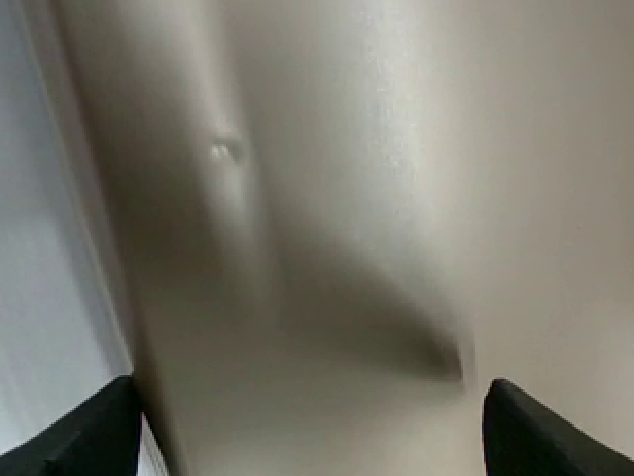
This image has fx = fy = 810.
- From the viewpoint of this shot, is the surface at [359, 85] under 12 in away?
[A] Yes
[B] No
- A
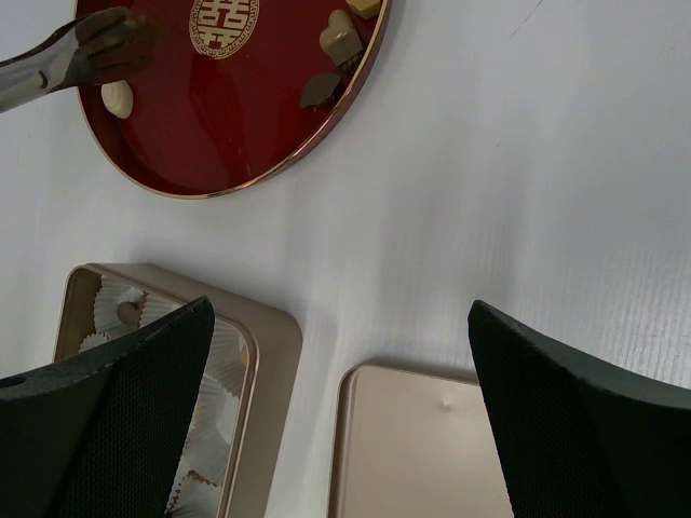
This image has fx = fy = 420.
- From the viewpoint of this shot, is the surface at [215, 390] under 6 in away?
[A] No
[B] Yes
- A
